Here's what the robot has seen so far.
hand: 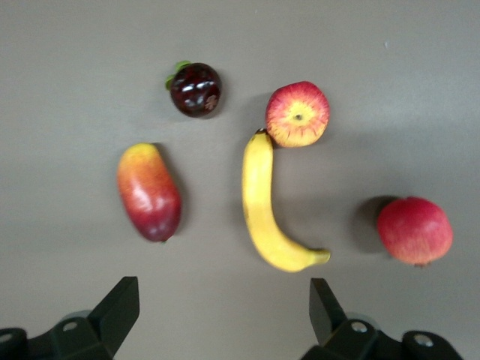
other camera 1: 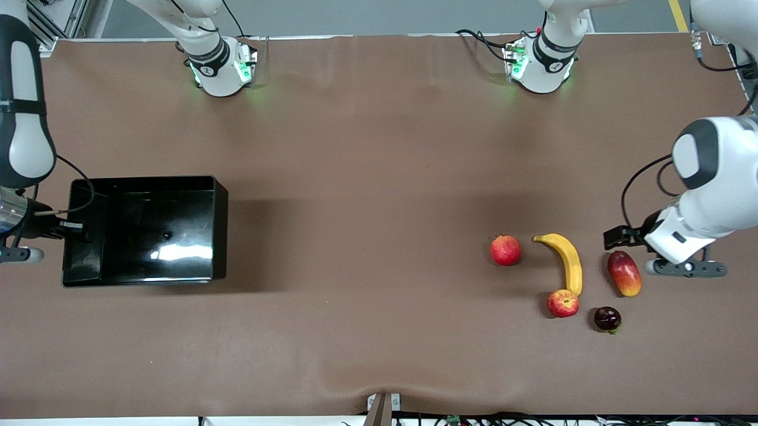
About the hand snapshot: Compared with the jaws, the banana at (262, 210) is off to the right.
